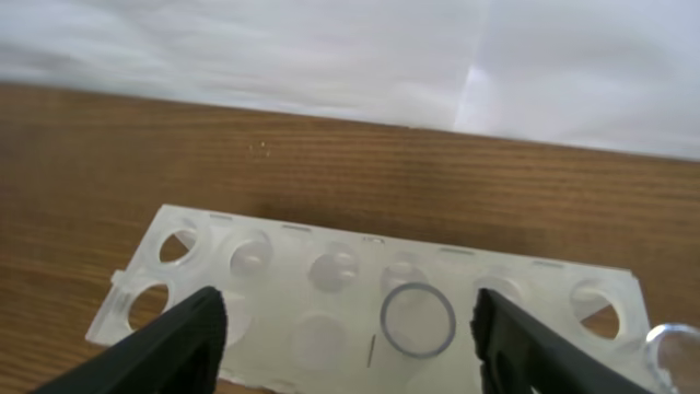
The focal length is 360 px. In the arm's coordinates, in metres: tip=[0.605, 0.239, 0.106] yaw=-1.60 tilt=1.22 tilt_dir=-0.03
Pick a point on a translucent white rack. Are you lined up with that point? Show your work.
Translucent white rack: pixel (327, 296)
Spot straight below the gripper: (357, 334)
Error right in the picture ≈ -0.010 m
Error up in the picture ≈ 0.013 m
Picture right, in the arm's axes = (cos(yaw), sin(yaw)) = (cos(-1.60), sin(-1.60)) = (-0.029, -1.000)
Picture up, in the arm's axes = (-sin(yaw), cos(yaw)) = (1.000, -0.029)
Move = error right × picture right + error up × picture up = -0.010 × (-0.029, -1.000) + 0.013 × (1.000, -0.029) = (0.013, 0.010) m
New position = tip + move = (0.605, 0.239) + (0.013, 0.010) = (0.618, 0.249) m
Distance to move = √(0.013² + 0.010²) = 0.016 m
Lined up (within 0.02 m)? 0.016 < 0.02, so yes
